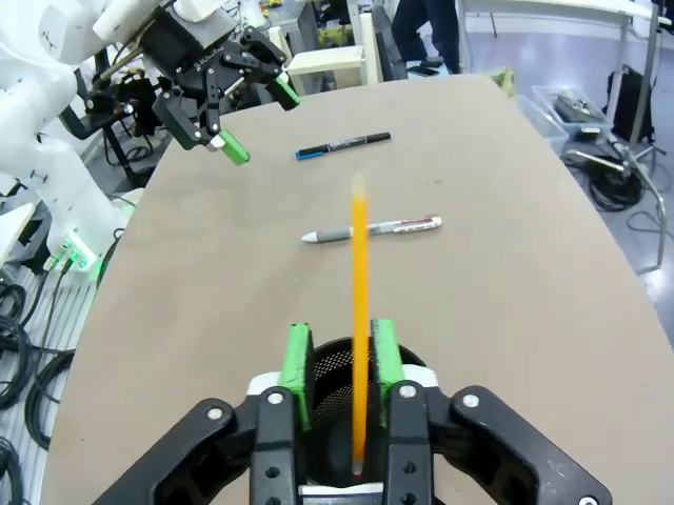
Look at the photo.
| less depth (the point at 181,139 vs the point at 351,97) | The point at 181,139 |
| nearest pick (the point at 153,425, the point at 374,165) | The point at 153,425 |
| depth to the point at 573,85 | 216.3 cm |
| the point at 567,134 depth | 160.4 cm |
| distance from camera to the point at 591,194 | 148.8 cm |
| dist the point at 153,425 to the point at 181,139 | 25.2 cm |
